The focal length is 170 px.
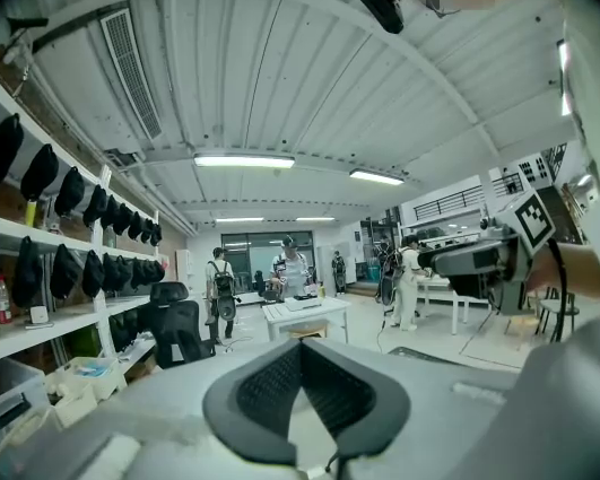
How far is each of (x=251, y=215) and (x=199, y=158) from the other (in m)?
2.871

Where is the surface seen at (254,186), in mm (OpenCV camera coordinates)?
(-912, -1090, 3343)

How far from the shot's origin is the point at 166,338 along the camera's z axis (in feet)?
3.469

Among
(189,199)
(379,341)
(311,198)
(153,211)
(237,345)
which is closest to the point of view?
(379,341)

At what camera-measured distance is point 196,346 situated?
3.879 ft

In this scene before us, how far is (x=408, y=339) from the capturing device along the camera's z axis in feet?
6.227

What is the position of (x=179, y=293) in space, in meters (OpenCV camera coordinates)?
(-0.986, 0.424, 1.170)

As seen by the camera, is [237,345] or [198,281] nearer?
[237,345]

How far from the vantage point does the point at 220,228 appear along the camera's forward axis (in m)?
4.707

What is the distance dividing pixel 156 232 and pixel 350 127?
2.637 metres

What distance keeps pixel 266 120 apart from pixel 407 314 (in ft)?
10.560

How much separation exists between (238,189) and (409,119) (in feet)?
10.257

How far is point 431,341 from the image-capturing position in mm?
1683

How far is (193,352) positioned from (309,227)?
464.6 centimetres

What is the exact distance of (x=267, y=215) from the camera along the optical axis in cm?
465.3

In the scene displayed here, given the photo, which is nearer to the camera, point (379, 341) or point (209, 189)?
point (379, 341)

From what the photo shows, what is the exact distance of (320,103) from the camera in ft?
5.164

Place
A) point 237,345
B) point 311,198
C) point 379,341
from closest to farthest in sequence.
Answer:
point 379,341 < point 237,345 < point 311,198

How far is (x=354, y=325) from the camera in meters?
2.733

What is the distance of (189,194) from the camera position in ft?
10.406

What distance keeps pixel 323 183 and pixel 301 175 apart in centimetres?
60.3

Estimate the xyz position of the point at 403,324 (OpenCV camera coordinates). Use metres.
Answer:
(1.594, 1.268, 2.195)

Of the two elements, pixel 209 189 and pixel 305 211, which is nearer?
pixel 209 189
